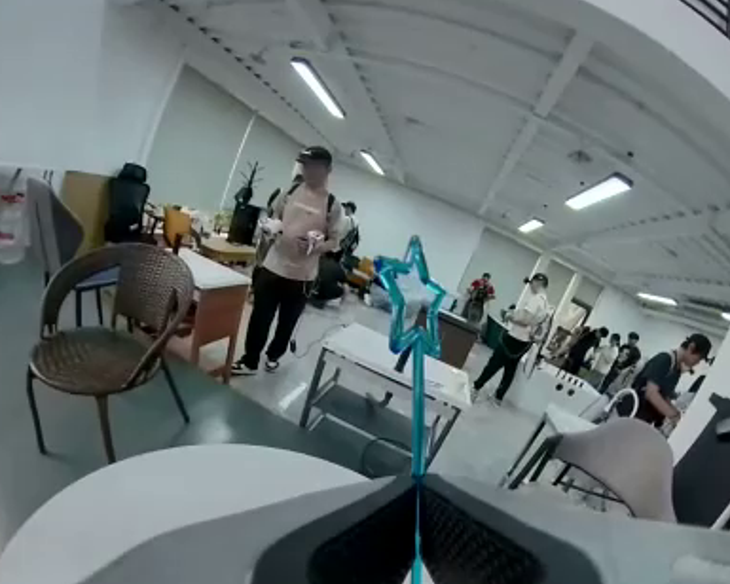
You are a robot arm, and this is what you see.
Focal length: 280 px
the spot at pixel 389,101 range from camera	3393 mm
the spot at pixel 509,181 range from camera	3986 mm
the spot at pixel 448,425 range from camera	1148 mm
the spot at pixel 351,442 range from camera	1466 mm
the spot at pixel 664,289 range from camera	3288 mm
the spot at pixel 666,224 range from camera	2228 mm
